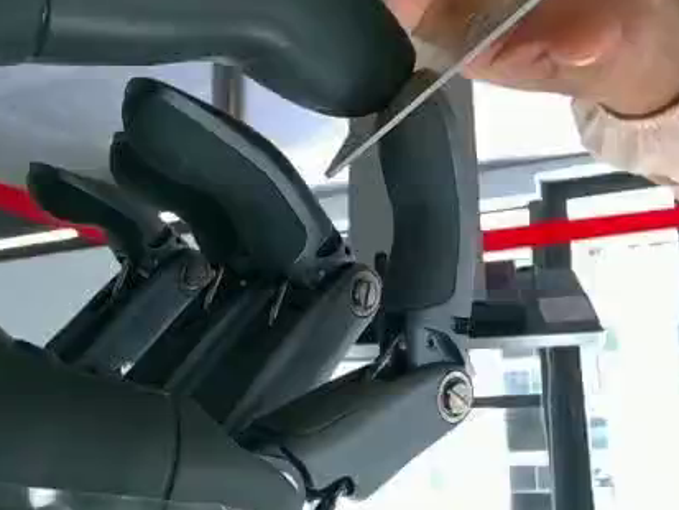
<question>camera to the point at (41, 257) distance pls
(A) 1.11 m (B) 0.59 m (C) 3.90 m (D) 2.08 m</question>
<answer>(C)</answer>
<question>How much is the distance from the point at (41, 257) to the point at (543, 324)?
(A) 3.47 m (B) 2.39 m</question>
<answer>(A)</answer>
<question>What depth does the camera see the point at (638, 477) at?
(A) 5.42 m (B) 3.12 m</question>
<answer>(B)</answer>
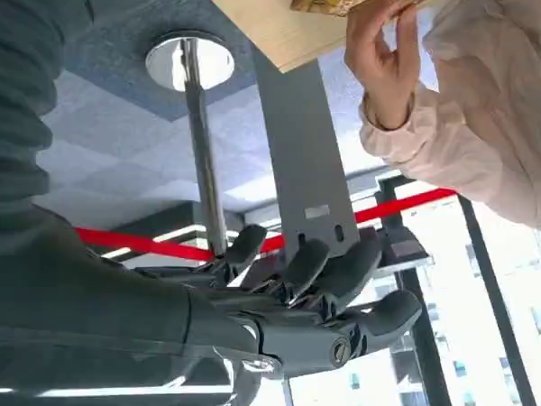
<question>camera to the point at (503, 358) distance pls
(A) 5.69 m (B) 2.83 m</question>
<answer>(B)</answer>
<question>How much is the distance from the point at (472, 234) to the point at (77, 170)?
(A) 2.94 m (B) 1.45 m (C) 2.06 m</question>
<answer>(A)</answer>
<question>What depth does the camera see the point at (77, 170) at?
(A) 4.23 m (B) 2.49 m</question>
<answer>(B)</answer>
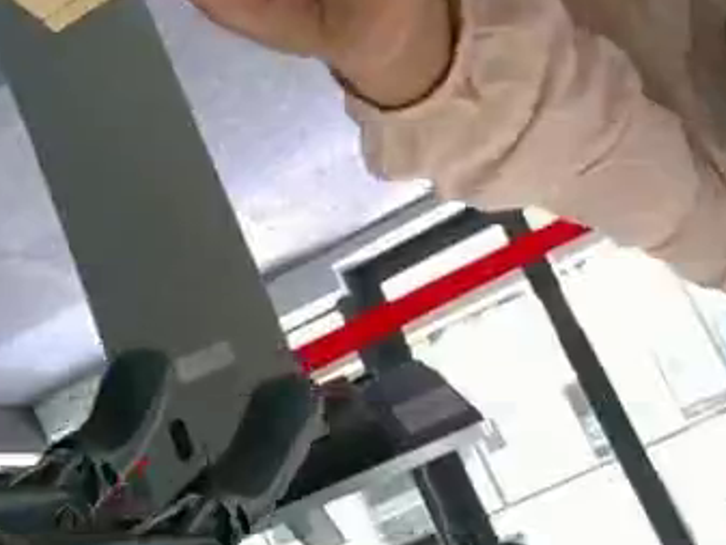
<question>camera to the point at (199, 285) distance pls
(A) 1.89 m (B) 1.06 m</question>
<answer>(B)</answer>
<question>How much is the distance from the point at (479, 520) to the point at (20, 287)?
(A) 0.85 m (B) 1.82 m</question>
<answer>(B)</answer>
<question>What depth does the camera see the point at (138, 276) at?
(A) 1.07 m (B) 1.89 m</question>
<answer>(A)</answer>
